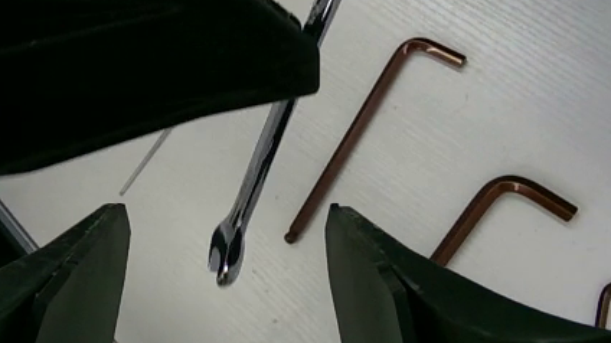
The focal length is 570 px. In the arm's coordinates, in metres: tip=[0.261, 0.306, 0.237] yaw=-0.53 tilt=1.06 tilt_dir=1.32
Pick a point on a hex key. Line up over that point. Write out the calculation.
Hex key: at (438, 52)
Spot straight below the gripper: (394, 215)
Gap right in the image ≈ 0.032 m
Gap up in the image ≈ 0.098 m
Image right, in the arm's axes = (cos(yaw), sin(yaw)) = (cos(-0.53), sin(-0.53)) = (0.863, -0.506)
Image up, in the arm's axes = (-sin(yaw), cos(yaw)) = (0.506, 0.863)
Move = gap right × image right + gap up × image up = 0.032 × (0.863, -0.506) + 0.098 × (0.506, 0.863) = (0.077, 0.068) m
Target = tip + move = (0.261, 0.306) + (0.077, 0.068) = (0.338, 0.374) m
Length of the move = √(0.077² + 0.068²) = 0.103 m
Lined up before the move (within 0.02 m)? 0.103 ≥ 0.02, so no
